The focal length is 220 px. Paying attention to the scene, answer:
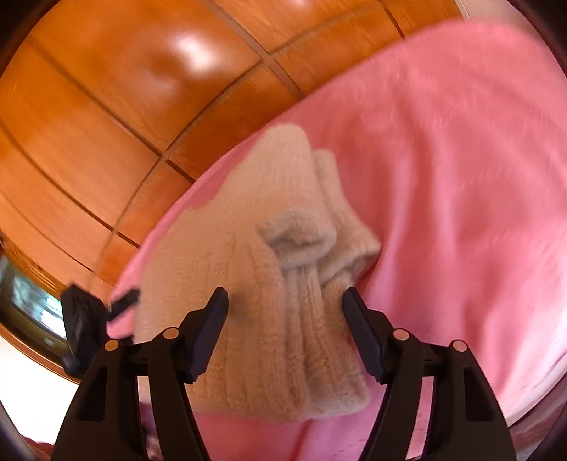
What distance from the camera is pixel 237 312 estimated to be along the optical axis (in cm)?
11.3

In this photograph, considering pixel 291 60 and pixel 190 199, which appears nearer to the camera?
pixel 291 60

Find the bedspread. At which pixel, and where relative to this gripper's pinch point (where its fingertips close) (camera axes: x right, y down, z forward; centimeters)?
(461, 177), offset (12.5, -7.9, -1.9)

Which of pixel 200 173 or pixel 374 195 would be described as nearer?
pixel 374 195

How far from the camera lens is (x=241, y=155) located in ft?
1.484

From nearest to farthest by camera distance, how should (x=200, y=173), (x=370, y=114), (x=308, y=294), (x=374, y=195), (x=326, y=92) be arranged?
(x=308, y=294) → (x=374, y=195) → (x=370, y=114) → (x=326, y=92) → (x=200, y=173)

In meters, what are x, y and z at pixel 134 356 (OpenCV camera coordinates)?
(-0.060, 0.048, 0.063)

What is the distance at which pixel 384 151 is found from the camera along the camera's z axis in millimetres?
177

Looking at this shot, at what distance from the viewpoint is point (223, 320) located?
104 mm

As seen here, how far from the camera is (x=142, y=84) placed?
0.351 m

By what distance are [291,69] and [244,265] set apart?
50.8 cm

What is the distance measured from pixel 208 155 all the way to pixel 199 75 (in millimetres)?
223

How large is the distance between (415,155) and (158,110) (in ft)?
1.824

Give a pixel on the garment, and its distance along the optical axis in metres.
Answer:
(284, 284), 0.115 metres

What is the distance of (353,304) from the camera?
97mm

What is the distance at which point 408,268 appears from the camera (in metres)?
0.114

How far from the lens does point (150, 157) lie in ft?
1.621

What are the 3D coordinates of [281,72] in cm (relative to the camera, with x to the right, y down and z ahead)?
(-0.3, -39.5, 41.0)

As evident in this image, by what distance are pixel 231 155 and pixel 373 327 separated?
51.8 cm
